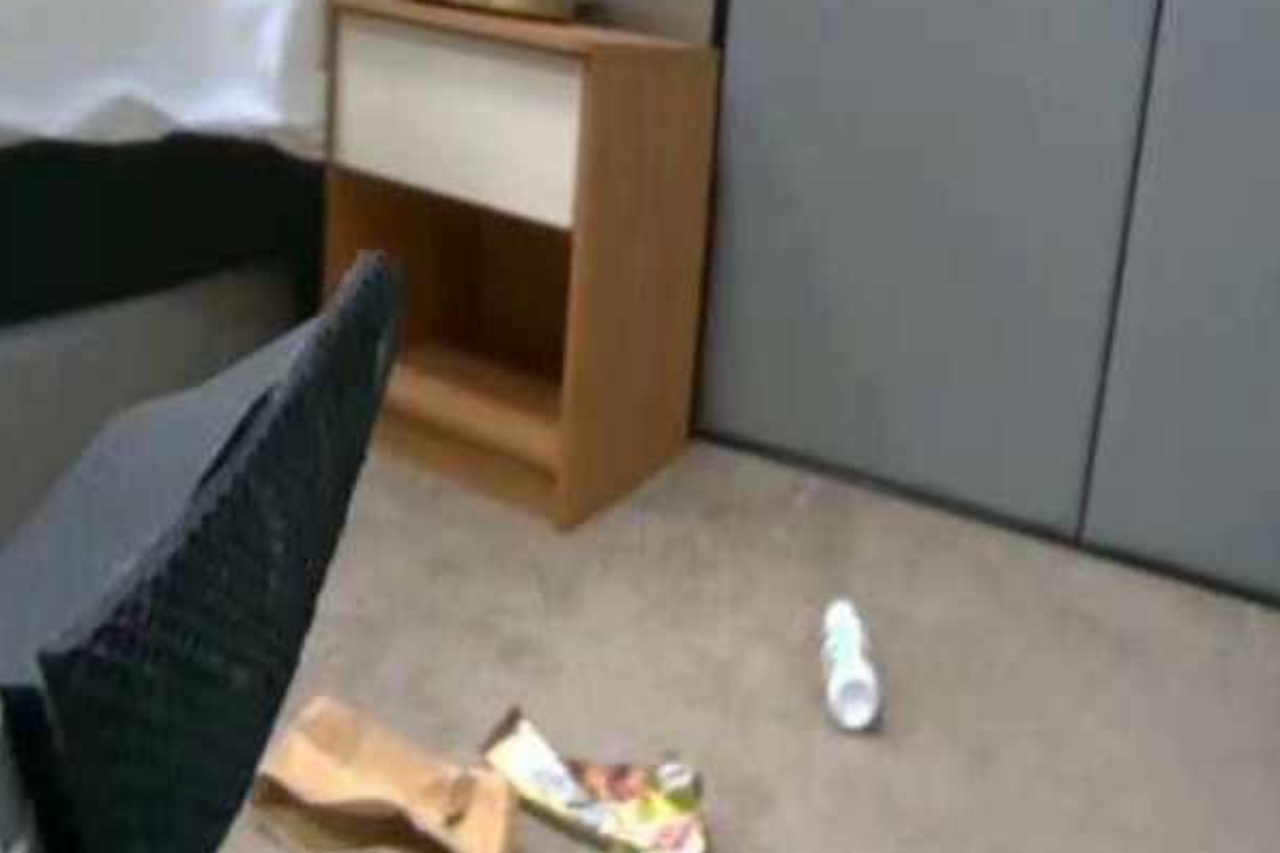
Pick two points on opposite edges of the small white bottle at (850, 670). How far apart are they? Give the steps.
Real span: about 11.6 cm
Opposite edges: (846, 600), (855, 732)
Span in pixels = sqrt((855 - 846)^2 + (732 - 600)^2) = 132 px
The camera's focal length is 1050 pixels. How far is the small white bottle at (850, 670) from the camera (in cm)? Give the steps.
Depth = focal length * real span / span in pixels = 1050 * 11.6 / 132 = 92.3 cm
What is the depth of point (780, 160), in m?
1.431
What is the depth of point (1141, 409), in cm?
132.9
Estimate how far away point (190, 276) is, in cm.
114.4
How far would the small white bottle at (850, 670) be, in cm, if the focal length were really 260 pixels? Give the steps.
Depth = focal length * real span / span in pixels = 260 * 11.6 / 132 = 22.8 cm
